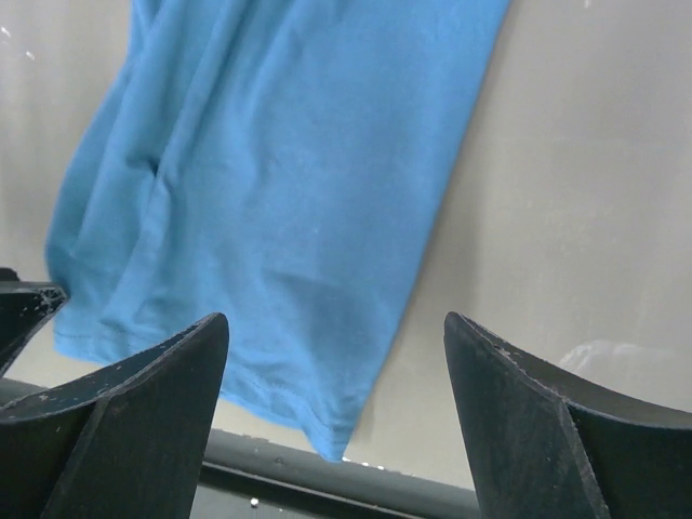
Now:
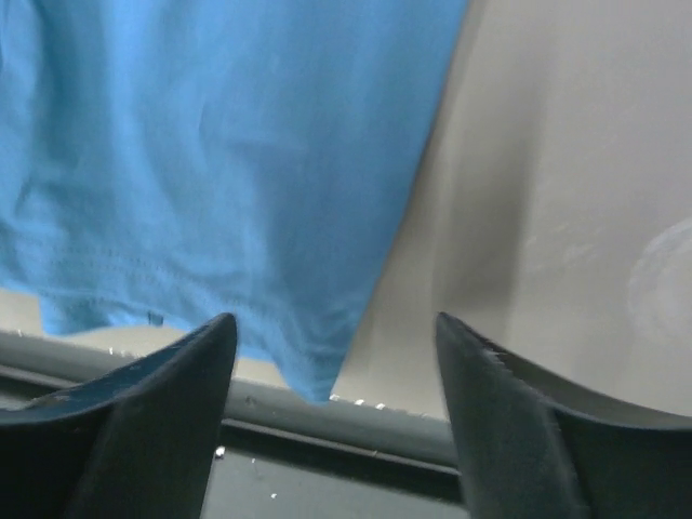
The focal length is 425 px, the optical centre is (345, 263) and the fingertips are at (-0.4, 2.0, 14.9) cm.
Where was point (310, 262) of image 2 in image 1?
[333, 360]
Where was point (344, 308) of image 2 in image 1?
[355, 393]
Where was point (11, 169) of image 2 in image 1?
[137, 291]
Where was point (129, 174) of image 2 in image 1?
[209, 292]
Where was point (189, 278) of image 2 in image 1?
[243, 365]
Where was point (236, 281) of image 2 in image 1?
[278, 370]
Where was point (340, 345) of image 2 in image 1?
[351, 419]
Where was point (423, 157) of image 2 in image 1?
[412, 293]
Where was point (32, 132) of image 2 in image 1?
[156, 268]
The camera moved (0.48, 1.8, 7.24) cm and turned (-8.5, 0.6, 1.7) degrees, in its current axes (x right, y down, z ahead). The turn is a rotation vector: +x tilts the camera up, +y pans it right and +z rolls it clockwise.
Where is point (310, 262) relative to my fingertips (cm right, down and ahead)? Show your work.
Match in image 1: (333, 360)
Lens distortion: small
Without the rotation = (333, 360) rotated by (8.5, -0.6, -1.7) degrees = (331, 296)
Disparity in y = 296 - 262 = 34 px
Pixels from centre = 296 - 263 = 33 px
Depth = (focal length · move down - pixels from centre · move ahead) / disparity = (425 · 1.8 - 33 · 7.24) / 34 = (765 - 238.92) / 34 = 526.08 / 34 = 15.5 cm
Right of the camera = (x - centre x) · depth / focal length = (310 - 345) · 15.5 / 425 = -1.3 cm
Down from the camera = (y - centre y) · depth / focal length = (262 - 263) · 15.5 / 425 = 0.0 cm
From the fingertips = (right, down, depth) - fingertips = (-1.3, 0.0, 15.5) - (-0.4, 2.0, 14.9) = (-0.9, -2.0, 0.6) cm
Would the fingertips close on that exact spot? no
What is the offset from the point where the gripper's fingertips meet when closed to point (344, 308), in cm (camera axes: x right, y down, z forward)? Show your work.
Match in image 1: (355, 393)
Lens distortion: small, but there's too little parallax to triangulate reliably
Estimated depth ≈ 15.8 cm
Right of the camera = (x - centre x) · depth / focal length = (344 - 345) · 15.8 / 425 = 0.0 cm
Down from the camera = (y - centre y) · depth / focal length = (308 - 263) · 15.8 / 425 = 1.7 cm
From the fingertips = (right, down, depth) - fingertips = (0.0, 1.7, 15.8) - (-0.4, 2.0, 14.9) = (0.4, -0.3, 0.9) cm
Would the fingertips close on that exact spot? maybe
